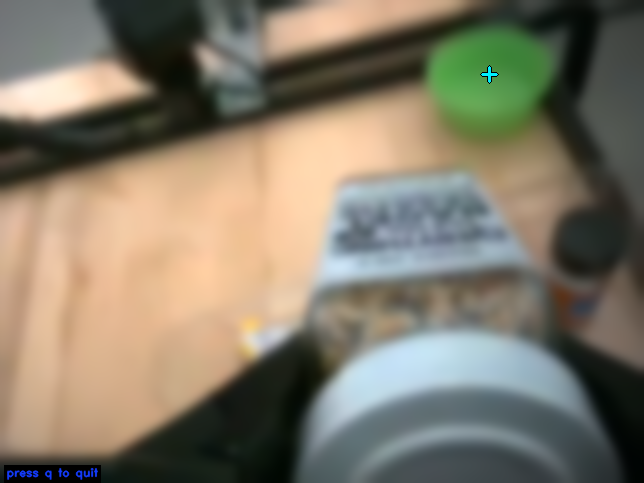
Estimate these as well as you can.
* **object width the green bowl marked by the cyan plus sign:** 0.117 m.
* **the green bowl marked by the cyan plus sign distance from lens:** 0.543 m.
